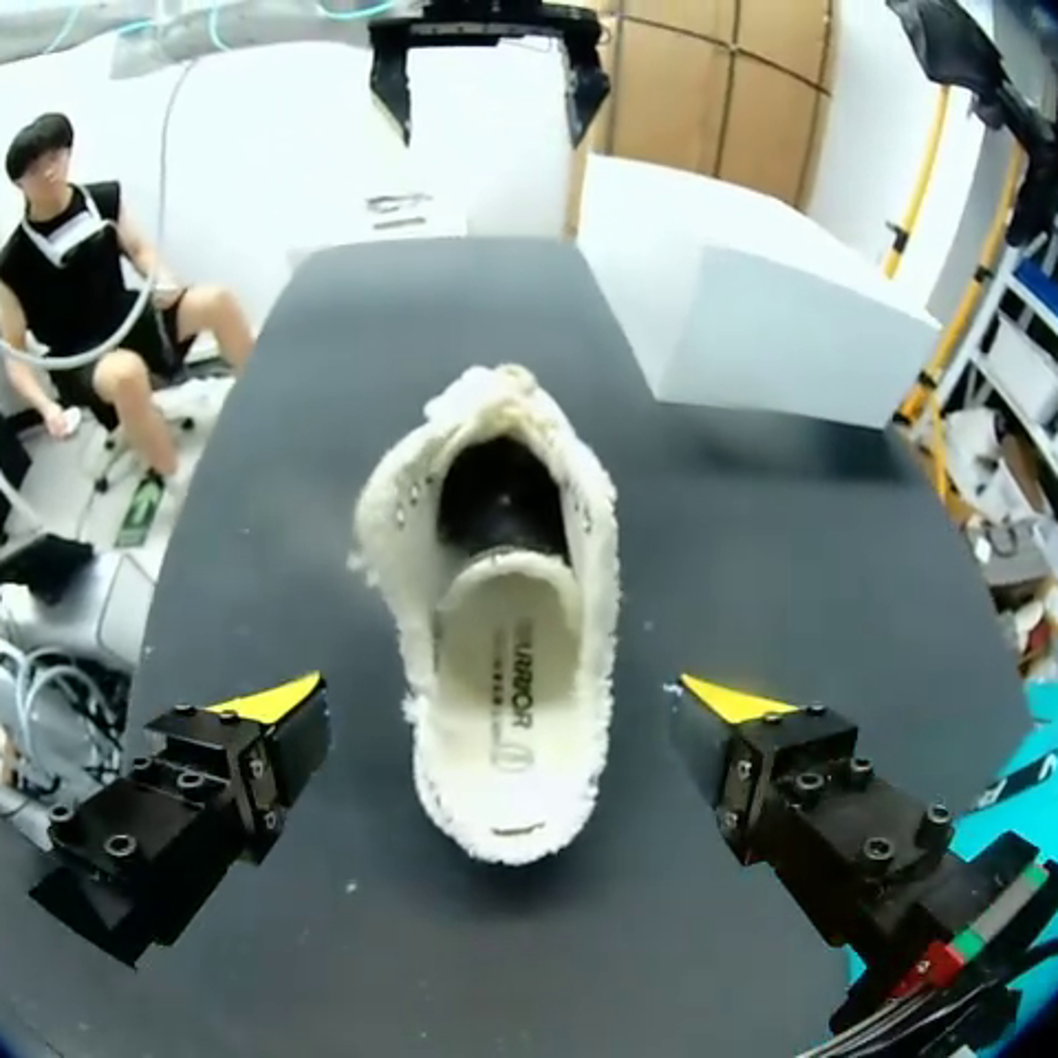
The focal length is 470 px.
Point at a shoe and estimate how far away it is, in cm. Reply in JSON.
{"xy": [488, 512], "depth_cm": 19.3}
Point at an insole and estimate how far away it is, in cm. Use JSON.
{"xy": [508, 726], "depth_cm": 18.1}
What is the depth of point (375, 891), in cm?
15.0
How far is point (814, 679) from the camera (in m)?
0.217
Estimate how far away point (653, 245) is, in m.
0.329
